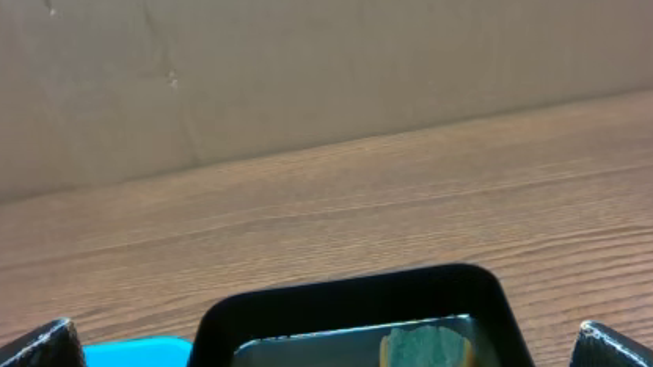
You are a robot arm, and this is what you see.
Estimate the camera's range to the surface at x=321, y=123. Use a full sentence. The distance between the lens and the surface at x=321, y=123 is 63.2 centimetres.
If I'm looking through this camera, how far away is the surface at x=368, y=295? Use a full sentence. Seen from the camera, the surface at x=368, y=295 lies at a depth of 33.8 centimetres.
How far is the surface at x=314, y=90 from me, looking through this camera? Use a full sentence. From the viewpoint of this photo, the surface at x=314, y=90 is 61.0 centimetres away.
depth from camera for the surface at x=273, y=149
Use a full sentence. In this image, the depth of the surface at x=273, y=149 is roughly 64.8 centimetres.
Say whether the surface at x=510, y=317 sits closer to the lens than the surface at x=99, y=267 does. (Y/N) Y
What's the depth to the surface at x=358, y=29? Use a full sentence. Seen from the camera, the surface at x=358, y=29 lies at a depth of 57.4 centimetres.
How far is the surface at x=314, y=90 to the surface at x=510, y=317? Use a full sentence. The segment joining the surface at x=314, y=90 and the surface at x=510, y=317 has a length of 39.2 centimetres.
